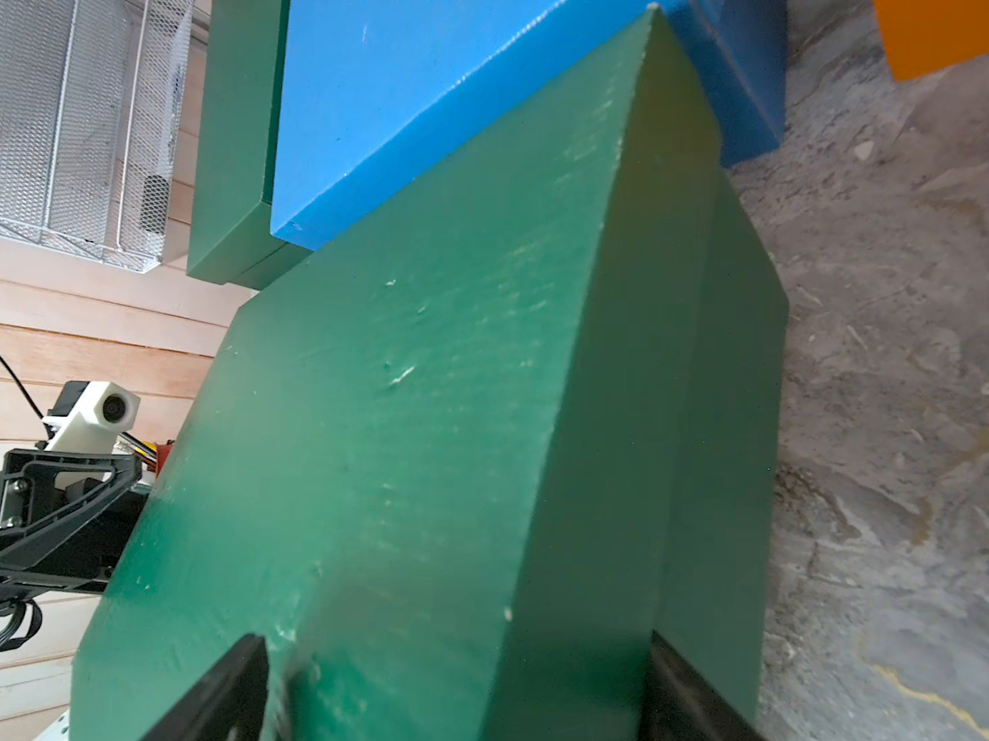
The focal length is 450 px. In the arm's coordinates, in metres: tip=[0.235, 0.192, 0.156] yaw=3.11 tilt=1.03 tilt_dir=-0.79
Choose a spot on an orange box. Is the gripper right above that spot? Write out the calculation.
Orange box: pixel (934, 32)
Where the gripper would land: (454, 660)
Error right in the image ~ 0.080 m
Error up in the image ~ 0.159 m
Image right, in the arm's axes = (cos(yaw), sin(yaw)) = (cos(3.11), sin(3.11)) = (-1.000, 0.032)
Image up, in the arm's axes = (-sin(yaw), cos(yaw)) = (-0.032, -1.000)
Move = error right * image right + error up * image up = 0.080 * (-1.000, 0.032) + 0.159 * (-0.032, -1.000) = (-0.085, -0.156) m
Target = tip + move = (0.235, 0.192) + (-0.085, -0.156) = (0.150, 0.036) m
Length of the move = sqrt((-0.085)**2 + (-0.156)**2) = 0.178 m
Lined up (within 0.02 m)? 0.178 >= 0.02, so no
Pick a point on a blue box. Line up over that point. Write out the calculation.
Blue box: pixel (405, 74)
Where the gripper would land: (454, 660)
Error right in the image ~ -0.062 m
Error up in the image ~ 0.191 m
Image right, in the arm's axes = (cos(yaw), sin(yaw)) = (cos(3.11), sin(3.11)) = (-1.000, 0.032)
Image up, in the arm's axes = (-sin(yaw), cos(yaw)) = (-0.032, -1.000)
Move = error right * image right + error up * image up = -0.062 * (-1.000, 0.032) + 0.191 * (-0.032, -1.000) = (0.056, -0.193) m
Target = tip + move = (0.235, 0.192) + (0.056, -0.193) = (0.291, -0.001) m
Length of the move = sqrt(0.056**2 + (-0.193)**2) = 0.201 m
Lined up before the move (within 0.02 m)? 0.201 >= 0.02, so no
